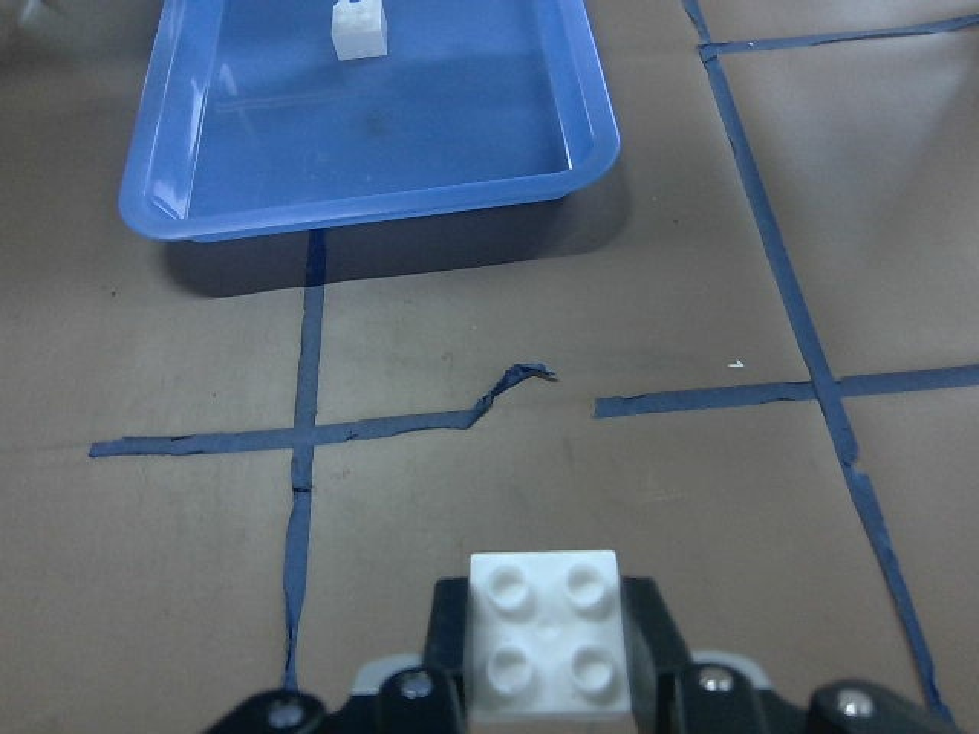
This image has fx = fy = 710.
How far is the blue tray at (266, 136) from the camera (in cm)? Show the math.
Physical size ≈ 26.9 cm
Opposite edges: (138, 120), (614, 120)
Size in pixels = 614 - 138 = 476 px
Distance from the camera = focal length * physical size / size in pixels = 710 * 26.9 / 476 = 40.1 cm
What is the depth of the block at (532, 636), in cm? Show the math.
Physical size ≈ 2.9 cm
Opposite edges: (467, 638), (623, 634)
Size in pixels = sqrt((623 - 467)^2 + (638 - 634)^2) = 156 px
Distance from the camera = focal length * physical size / size in pixels = 710 * 2.9 / 156 = 13.2 cm
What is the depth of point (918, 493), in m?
0.294
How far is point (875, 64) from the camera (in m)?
0.428
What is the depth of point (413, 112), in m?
0.437
